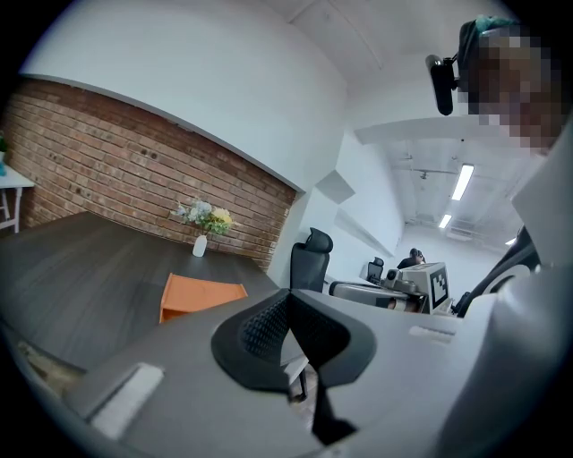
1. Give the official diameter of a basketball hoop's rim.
18 inches (about 46 cm)
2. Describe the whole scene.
A fisheye view looks past a black gripper in a bright white room with a brick wall on the left. A dark table holds an orange box-like object and some flowers in a white vase. Office chairs and equipment stand further back, and a person with a blurred face is at the upper right.
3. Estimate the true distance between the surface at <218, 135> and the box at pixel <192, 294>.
775 millimetres
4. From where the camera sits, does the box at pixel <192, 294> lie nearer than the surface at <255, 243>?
Yes
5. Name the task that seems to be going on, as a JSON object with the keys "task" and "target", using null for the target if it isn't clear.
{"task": "moving or holding a gripper over a table", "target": null}
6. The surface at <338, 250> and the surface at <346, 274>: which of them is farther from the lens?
The surface at <346, 274>
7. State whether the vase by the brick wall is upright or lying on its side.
Upright
